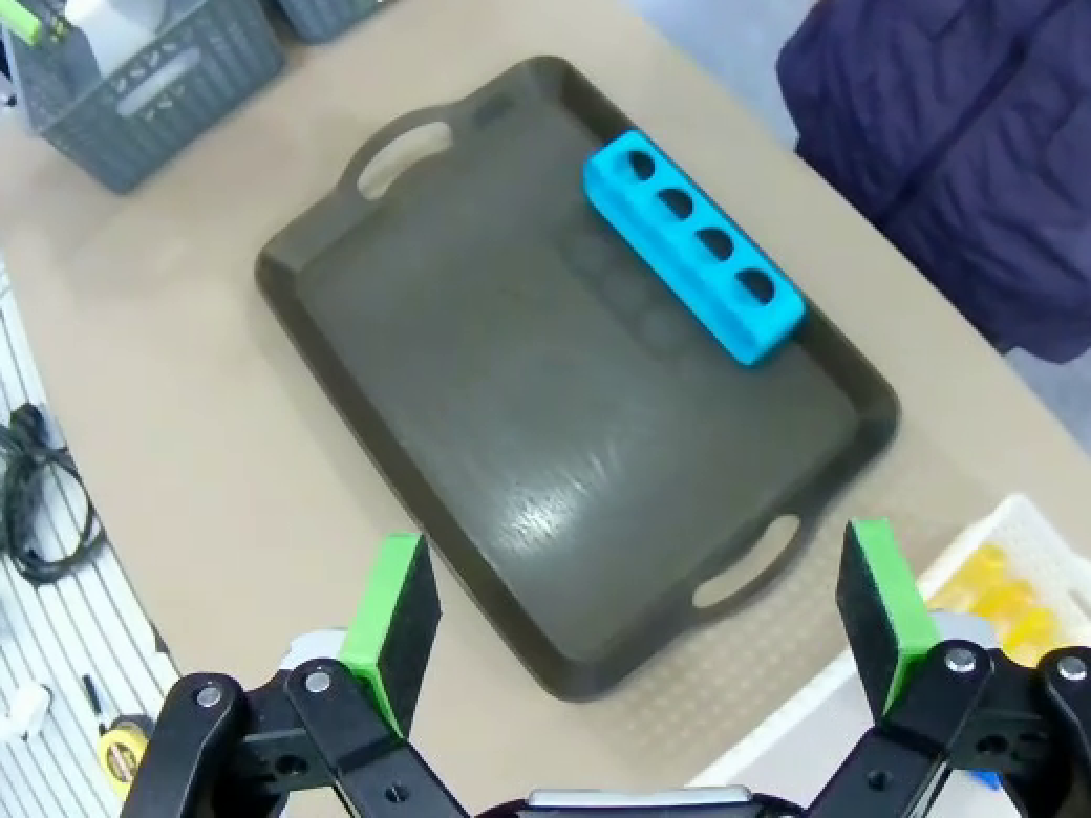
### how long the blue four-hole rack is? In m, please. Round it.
0.17 m

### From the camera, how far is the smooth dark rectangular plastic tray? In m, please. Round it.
0.49 m

